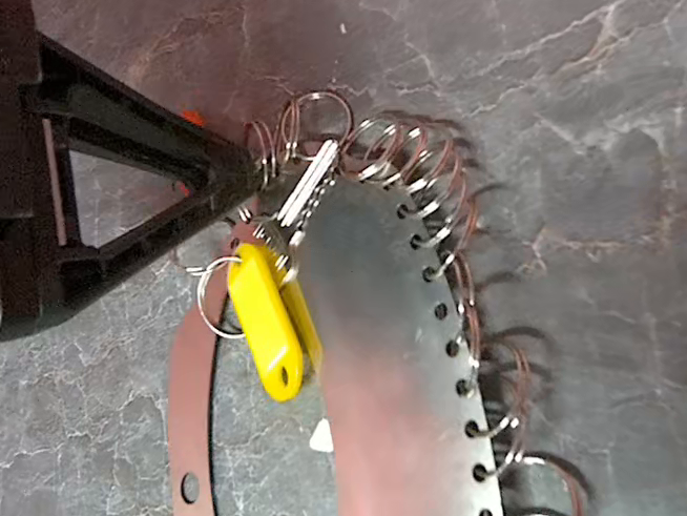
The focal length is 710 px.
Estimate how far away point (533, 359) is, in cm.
17.7
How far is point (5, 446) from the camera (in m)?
0.289
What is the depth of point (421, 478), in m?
0.185
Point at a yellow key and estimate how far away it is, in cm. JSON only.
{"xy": [252, 273], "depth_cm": 21.8}
